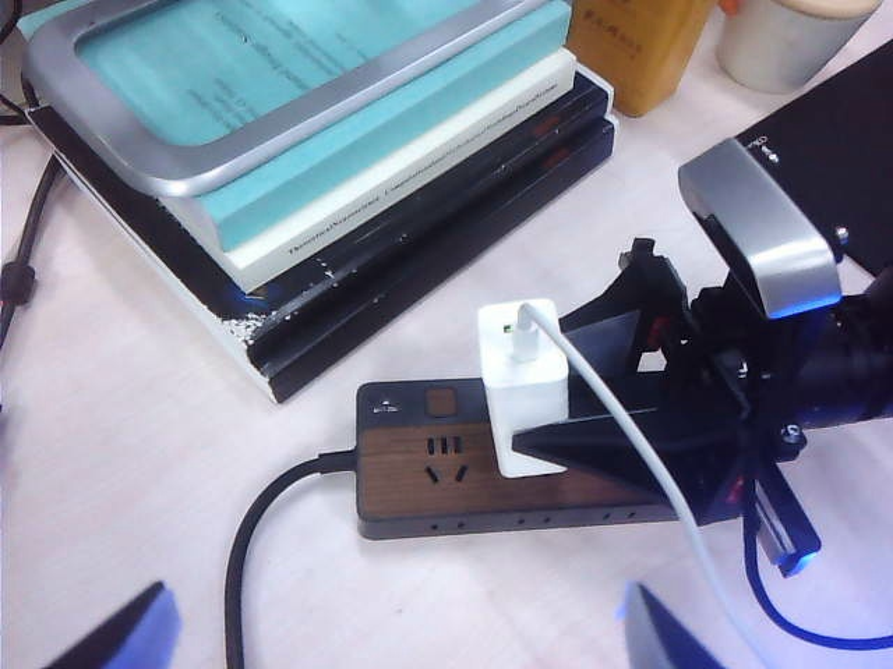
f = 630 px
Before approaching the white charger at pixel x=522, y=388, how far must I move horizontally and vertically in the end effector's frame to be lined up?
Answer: Right: 1.3 inches / down: 2.1 inches.
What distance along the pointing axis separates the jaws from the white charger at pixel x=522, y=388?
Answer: 5.2 inches.
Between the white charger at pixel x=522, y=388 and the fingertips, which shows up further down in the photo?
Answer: The fingertips.
